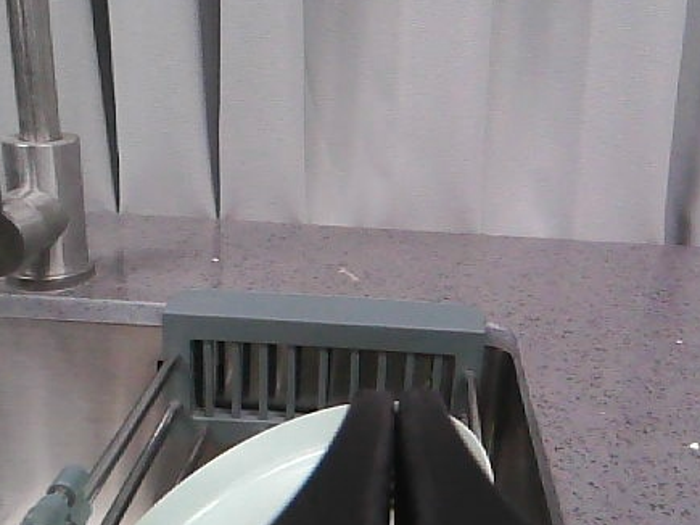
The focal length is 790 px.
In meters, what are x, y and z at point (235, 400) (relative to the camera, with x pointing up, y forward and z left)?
(-0.084, 0.488, 0.069)

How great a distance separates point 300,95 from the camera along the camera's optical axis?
23.85 inches

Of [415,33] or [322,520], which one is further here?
[415,33]

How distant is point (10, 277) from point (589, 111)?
42.3cm

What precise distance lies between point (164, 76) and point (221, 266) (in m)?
0.163

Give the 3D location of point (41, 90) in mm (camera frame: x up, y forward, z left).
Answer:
(101, 479, 180)

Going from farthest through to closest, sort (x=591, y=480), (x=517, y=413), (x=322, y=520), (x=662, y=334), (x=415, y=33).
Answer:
1. (x=415, y=33)
2. (x=662, y=334)
3. (x=517, y=413)
4. (x=591, y=480)
5. (x=322, y=520)

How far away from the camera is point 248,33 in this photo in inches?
23.15

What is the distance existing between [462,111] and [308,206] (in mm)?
143

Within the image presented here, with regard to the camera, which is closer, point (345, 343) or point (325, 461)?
point (325, 461)

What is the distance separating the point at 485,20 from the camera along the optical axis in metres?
0.580

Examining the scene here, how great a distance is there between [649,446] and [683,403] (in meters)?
0.051

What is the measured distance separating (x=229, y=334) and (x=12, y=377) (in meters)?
0.138

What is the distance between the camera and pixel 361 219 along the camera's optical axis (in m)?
0.639

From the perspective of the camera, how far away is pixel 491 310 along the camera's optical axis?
1.627ft

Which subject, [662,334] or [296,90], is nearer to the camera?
[662,334]

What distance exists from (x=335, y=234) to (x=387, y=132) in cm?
8.9

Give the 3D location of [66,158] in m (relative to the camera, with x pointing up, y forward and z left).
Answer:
(0.063, 0.492, 0.170)

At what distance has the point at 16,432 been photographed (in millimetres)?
511

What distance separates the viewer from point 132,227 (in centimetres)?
61.2

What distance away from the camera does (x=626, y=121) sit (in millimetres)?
600

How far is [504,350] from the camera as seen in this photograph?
17.86 inches

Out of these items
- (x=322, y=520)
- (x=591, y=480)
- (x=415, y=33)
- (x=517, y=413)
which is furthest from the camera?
(x=415, y=33)
